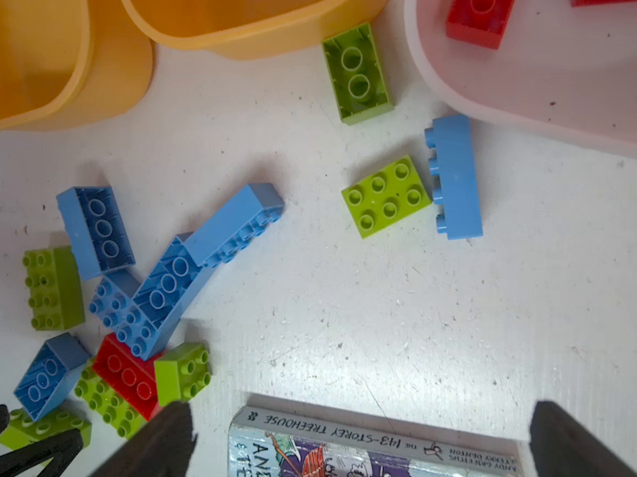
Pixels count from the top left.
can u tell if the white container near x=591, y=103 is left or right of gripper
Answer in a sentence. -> With the gripper as reference, the white container near x=591, y=103 sits to the right.
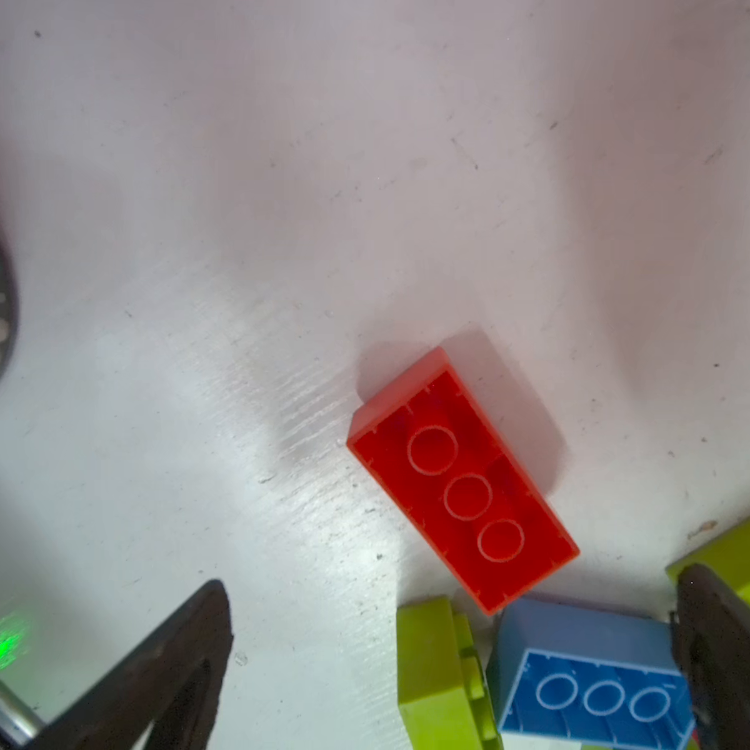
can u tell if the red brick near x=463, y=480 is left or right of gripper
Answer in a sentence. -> With the gripper as reference, the red brick near x=463, y=480 sits to the right.
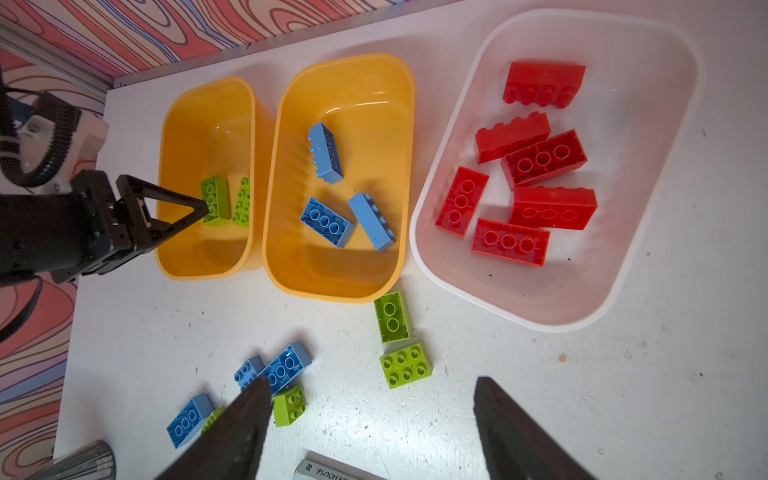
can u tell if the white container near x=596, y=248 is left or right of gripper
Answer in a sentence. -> With the gripper as reference, the white container near x=596, y=248 sits to the right.
